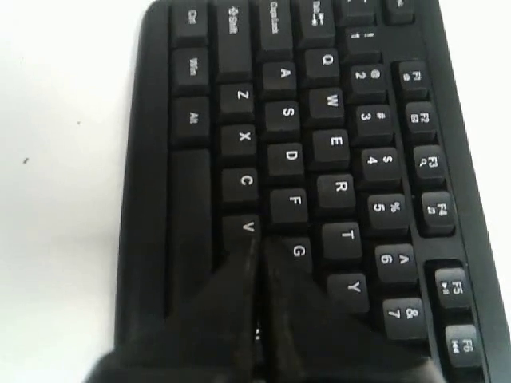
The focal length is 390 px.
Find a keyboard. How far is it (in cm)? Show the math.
Pixel: (297, 121)
Edges: (124, 191), (477, 191)
Apparent size = 477 - 124 = 353 px
Physical size ~ 14.1 cm
Depth = focal length * physical size / apparent size = 390 * 14.1 / 353 = 15.6 cm
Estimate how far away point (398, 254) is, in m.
0.145
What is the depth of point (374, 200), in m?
0.151
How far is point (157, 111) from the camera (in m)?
0.169
